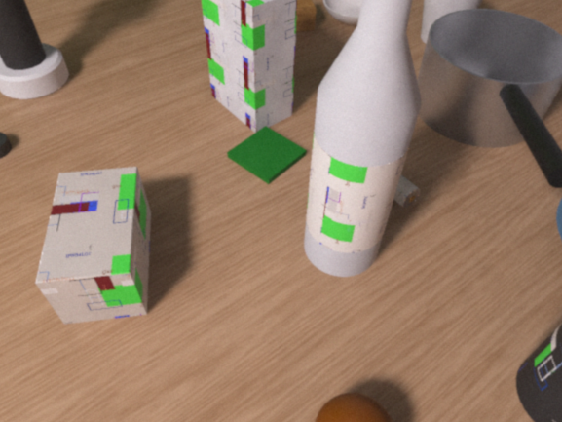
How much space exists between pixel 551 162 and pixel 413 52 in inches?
15.39

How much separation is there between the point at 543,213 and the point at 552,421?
244mm

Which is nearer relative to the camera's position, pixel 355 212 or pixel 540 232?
pixel 355 212

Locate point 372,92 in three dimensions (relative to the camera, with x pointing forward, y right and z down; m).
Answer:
(0.317, 0.061, -0.079)

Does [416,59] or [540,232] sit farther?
[416,59]

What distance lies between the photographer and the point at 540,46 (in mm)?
621

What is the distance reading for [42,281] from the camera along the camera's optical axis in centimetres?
37.7

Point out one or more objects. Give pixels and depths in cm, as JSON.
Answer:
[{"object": "box", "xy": [251, 48], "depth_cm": 51.7}, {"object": "tile", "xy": [267, 154], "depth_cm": 56.9}]

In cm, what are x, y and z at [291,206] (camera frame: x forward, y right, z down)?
(52.7, 1.2, -0.5)

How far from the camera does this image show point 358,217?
0.400 m

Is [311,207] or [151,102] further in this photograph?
[151,102]

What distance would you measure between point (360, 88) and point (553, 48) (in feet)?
1.395

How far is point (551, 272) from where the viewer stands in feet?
1.561

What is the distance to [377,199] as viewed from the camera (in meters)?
0.386

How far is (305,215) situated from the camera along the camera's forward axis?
51.9cm

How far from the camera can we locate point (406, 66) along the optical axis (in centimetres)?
31.7

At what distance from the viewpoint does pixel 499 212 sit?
1.726 ft

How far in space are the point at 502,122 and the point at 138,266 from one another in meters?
0.441
